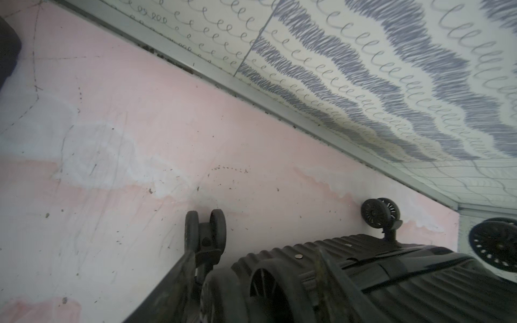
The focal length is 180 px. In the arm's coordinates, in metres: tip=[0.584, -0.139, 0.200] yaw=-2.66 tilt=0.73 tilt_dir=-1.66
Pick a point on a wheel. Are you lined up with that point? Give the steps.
Wheel: at (376, 213)
Spot straight below the gripper: (202, 213)
Error right in the image ≈ 0.314 m
Error up in the image ≈ -0.016 m
Image right, in the arm's axes = (cos(yaw), sin(yaw)) = (cos(-2.66), sin(-2.66)) = (-0.886, -0.463)
Image up, in the arm's axes = (-sin(yaw), cos(yaw)) = (0.463, -0.886)
Move = error right × image right + error up × image up = 0.314 × (-0.886, -0.463) + (-0.016) × (0.463, -0.886) = (-0.286, -0.131) m
Target = tip + move = (0.584, -0.139) + (-0.286, -0.131) = (0.298, -0.270) m
Distance to move = √((-0.286)² + (-0.131)²) = 0.315 m
Lined up (within 0.02 m)? 0.315 ≥ 0.02, so no
